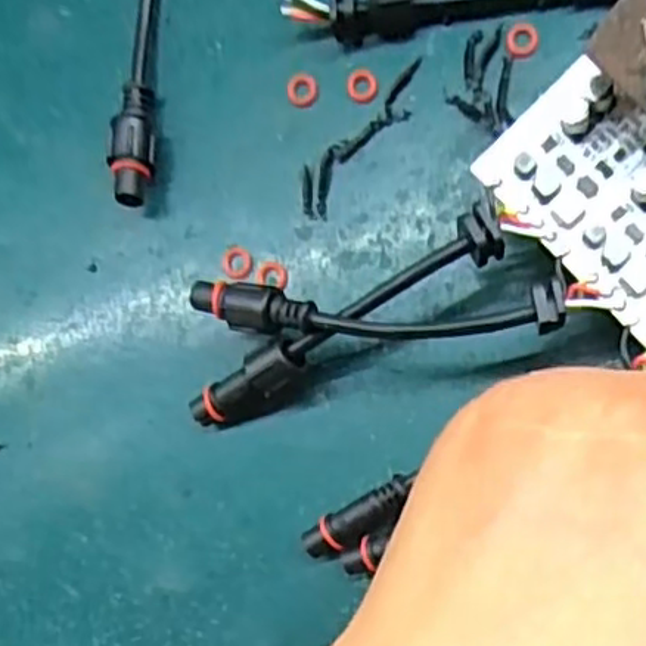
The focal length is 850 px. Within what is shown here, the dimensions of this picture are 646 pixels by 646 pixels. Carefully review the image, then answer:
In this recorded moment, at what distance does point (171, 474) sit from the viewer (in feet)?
0.811

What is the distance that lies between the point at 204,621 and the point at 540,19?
18.7cm

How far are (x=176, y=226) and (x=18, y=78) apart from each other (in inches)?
2.54

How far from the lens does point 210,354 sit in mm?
251

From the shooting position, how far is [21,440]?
0.262 meters

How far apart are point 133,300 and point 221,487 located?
6.0 cm

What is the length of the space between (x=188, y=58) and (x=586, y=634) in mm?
213

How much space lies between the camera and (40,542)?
0.254 metres

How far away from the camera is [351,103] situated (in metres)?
0.252

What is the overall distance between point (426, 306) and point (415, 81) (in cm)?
6.1

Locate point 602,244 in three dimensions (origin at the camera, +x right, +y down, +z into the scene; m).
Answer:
(0.067, -0.018, 0.206)

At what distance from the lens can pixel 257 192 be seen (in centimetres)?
25.7

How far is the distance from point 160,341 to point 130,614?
7.8 cm

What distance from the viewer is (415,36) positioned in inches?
9.93

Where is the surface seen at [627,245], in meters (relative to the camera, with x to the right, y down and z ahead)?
(0.073, -0.018, 0.204)

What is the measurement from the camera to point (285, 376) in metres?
0.228

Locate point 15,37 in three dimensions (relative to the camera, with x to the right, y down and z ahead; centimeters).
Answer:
(-8.7, -7.9, 28.5)

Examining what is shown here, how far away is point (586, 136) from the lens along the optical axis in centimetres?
21.3
